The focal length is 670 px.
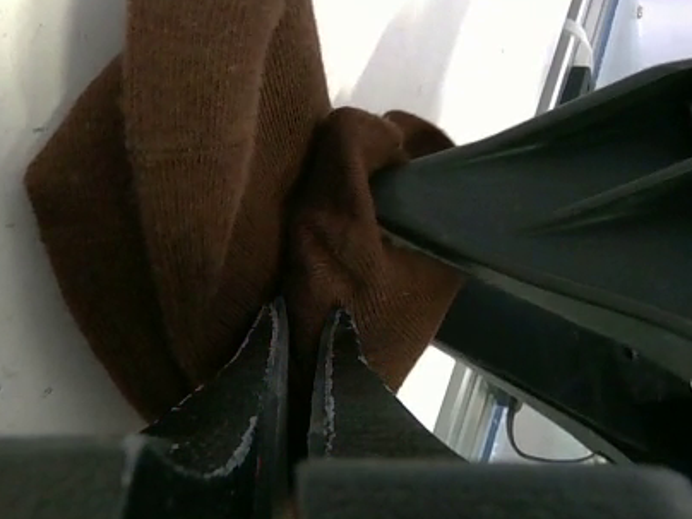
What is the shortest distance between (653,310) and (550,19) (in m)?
0.274

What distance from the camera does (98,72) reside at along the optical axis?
110 millimetres

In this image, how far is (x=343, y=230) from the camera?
141 millimetres

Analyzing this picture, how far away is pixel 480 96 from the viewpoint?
0.902 feet

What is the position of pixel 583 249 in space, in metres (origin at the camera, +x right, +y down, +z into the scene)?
(0.048, -0.002, 0.135)

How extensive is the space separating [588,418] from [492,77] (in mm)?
163

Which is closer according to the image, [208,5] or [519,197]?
[208,5]

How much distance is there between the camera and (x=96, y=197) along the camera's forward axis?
105 millimetres

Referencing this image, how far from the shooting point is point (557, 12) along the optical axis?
360 millimetres

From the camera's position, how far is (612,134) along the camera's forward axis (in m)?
0.147

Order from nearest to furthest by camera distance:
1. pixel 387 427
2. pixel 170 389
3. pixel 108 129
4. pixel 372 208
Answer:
pixel 387 427 → pixel 108 129 → pixel 170 389 → pixel 372 208

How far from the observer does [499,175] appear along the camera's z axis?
0.147 m

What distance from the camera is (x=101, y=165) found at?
0.341ft

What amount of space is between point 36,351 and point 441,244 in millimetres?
80

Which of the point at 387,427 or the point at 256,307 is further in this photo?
the point at 256,307

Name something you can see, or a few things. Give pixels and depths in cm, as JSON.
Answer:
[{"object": "brown sock", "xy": [196, 136], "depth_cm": 10.4}]

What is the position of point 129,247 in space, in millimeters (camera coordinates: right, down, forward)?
(-36, -2, 111)

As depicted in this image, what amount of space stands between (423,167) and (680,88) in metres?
0.056
